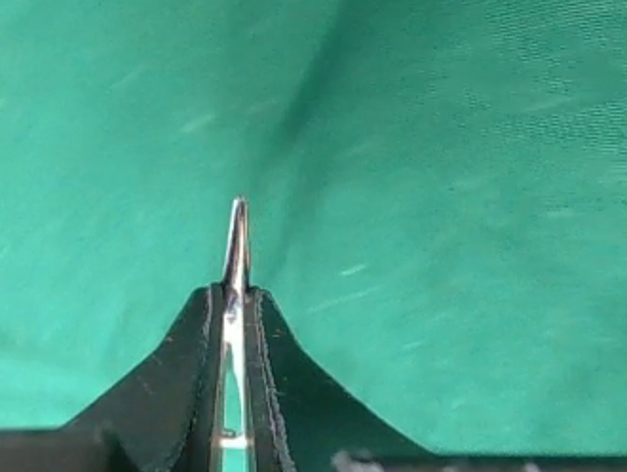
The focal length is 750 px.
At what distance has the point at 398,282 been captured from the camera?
18.2 centimetres

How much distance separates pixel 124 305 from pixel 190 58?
89 millimetres

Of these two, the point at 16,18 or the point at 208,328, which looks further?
the point at 16,18

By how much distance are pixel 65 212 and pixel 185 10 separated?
0.071 metres

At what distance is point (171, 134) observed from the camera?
162 millimetres

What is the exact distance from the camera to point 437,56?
13.7 cm

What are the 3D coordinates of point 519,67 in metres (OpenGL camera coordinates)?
(0.037, 0.030, -0.137)

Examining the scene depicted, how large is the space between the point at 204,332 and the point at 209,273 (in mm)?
76

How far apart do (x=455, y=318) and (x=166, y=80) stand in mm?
91

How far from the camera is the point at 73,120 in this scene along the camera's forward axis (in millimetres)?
164

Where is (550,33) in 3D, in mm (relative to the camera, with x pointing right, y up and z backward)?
(40, 35, -131)

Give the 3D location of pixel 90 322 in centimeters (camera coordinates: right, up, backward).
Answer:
(-6.7, -2.6, -21.9)

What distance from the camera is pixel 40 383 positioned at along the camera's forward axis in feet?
0.823

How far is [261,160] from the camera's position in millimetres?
163

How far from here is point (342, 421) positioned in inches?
3.34

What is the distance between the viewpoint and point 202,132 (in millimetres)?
160

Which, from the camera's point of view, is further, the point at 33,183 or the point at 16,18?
the point at 33,183

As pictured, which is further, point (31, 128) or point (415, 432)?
point (415, 432)

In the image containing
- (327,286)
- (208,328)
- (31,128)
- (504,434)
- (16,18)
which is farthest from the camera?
(504,434)

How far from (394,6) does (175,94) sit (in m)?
0.049

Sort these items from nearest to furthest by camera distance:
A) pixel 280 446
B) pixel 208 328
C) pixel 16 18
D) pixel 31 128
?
1. pixel 280 446
2. pixel 208 328
3. pixel 16 18
4. pixel 31 128

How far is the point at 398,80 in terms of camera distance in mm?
143

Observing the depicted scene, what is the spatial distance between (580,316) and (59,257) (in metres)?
0.133
